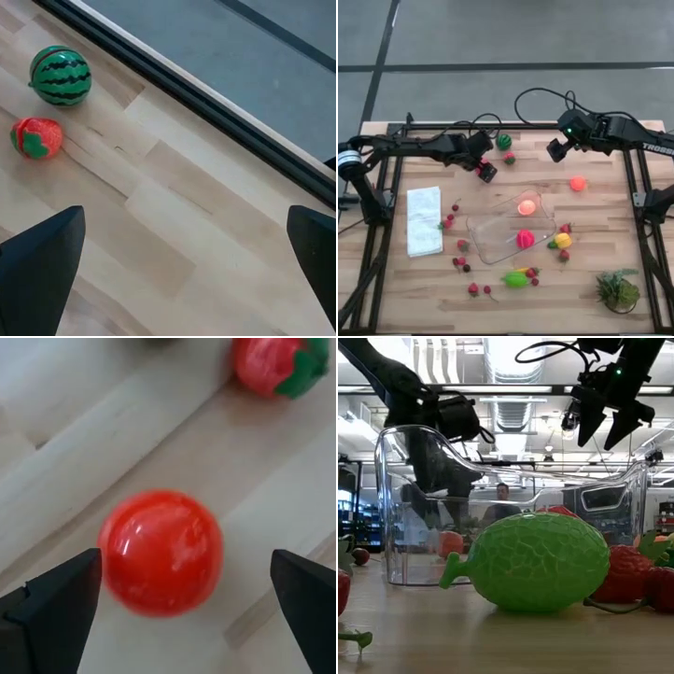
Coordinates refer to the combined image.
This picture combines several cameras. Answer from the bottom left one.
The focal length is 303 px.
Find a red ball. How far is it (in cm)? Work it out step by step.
Position in the image: (160, 553)
Edge pixels: (160, 490), (160, 616)
Apparent size = 616 - 490 = 126 px
Real size ≈ 4.9 cm
Depth = focal length × real size / apparent size = 303 × 4.9 / 126 = 11.8 cm
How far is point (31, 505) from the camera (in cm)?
15.3
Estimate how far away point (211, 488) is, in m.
0.158
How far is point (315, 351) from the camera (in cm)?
12.7
